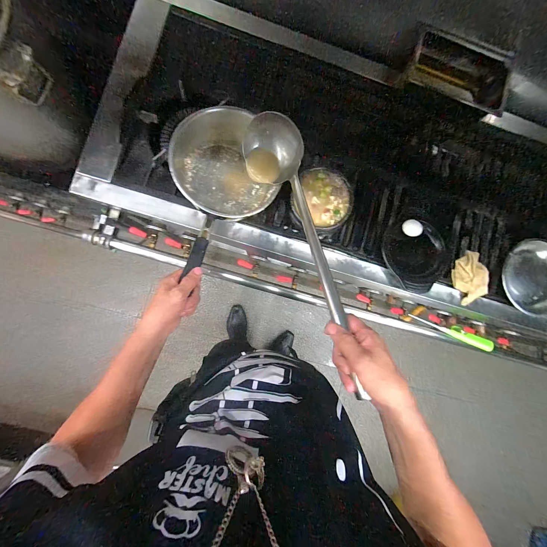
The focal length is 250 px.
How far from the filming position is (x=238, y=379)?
1.220 ft

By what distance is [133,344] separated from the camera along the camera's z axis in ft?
1.334

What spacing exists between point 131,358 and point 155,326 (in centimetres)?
5.9

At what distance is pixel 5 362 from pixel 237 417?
1.640 metres

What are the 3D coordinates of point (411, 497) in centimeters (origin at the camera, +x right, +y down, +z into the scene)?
(18.1, 29.5, 32.8)

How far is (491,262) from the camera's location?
730 mm

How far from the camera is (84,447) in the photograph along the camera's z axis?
0.344 m

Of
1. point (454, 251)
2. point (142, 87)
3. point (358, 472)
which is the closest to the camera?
point (358, 472)

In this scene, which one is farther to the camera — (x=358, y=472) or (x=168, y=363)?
(x=168, y=363)

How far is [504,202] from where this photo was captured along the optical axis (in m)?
0.692

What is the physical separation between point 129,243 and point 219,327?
2.623ft

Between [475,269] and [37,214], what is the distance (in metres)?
1.580

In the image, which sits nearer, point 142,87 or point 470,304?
point 142,87

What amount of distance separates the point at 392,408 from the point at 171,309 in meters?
0.362

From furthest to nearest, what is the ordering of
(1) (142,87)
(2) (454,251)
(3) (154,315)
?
1. (2) (454,251)
2. (1) (142,87)
3. (3) (154,315)

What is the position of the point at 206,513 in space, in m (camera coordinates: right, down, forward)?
(-0.052, 0.187, 0.195)

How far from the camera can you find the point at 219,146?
610 mm

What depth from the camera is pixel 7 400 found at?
1.263 meters

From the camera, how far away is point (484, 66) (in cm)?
62.3

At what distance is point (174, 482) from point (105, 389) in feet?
0.778

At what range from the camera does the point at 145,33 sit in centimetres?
63.6

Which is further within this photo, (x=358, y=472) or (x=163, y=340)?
(x=163, y=340)

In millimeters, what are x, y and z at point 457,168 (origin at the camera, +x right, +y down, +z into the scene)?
(507, -289, 689)
